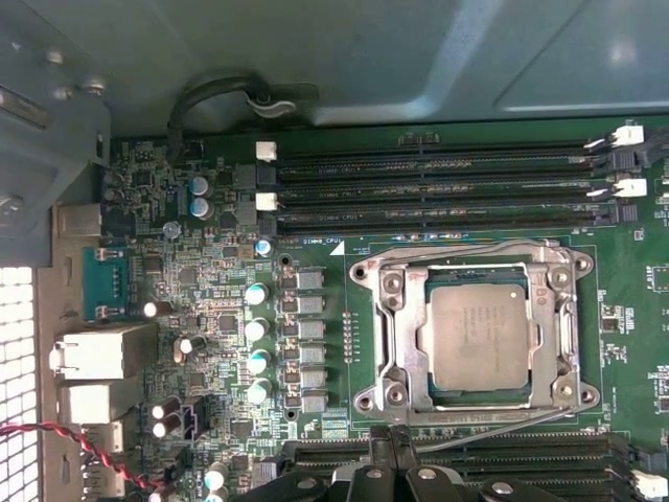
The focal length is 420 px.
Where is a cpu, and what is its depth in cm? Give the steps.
Position in the image: (480, 337)
Edges: (418, 337), (528, 337)
Size in the image = 528 − 418 = 110 px
True size ≈ 4.4 cm
Depth = focal length × true size / size in the image = 420 × 4.4 / 110 = 16.8 cm
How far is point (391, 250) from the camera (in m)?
0.177
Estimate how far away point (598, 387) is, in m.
0.174
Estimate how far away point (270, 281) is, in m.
0.179
